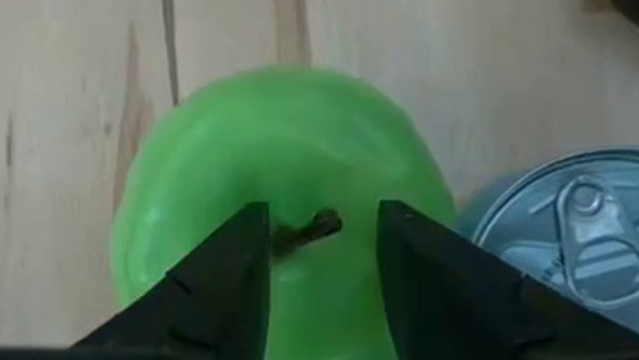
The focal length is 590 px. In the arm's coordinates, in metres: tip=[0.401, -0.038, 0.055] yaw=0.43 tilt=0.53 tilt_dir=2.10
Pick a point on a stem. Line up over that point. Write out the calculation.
Stem: pixel (316, 226)
Going straight down, the gripper lands at: (327, 222)
Gap right in the picture: about -0.002 m
Gap up in the picture: about 0.000 m
Picture right, in the arm's axes = (cos(yaw), sin(yaw)) = (cos(0.43), sin(0.43)) = (0.909, 0.417)
Picture up, in the arm's axes = (-sin(yaw), cos(yaw)) = (-0.417, 0.909)
Move = gap right * picture right + gap up * picture up = -0.002 * (0.909, 0.417) + 0.000 * (-0.417, 0.909) = (-0.002, -0.001) m
Target = tip + move = (0.401, -0.038) + (-0.002, -0.001) = (0.399, -0.039) m
Distance to move = sqrt((-0.002)^2 + (-0.001)^2) = 0.002 m
Lined up already (within 0.02 m)? 0.002 < 0.02, so yes
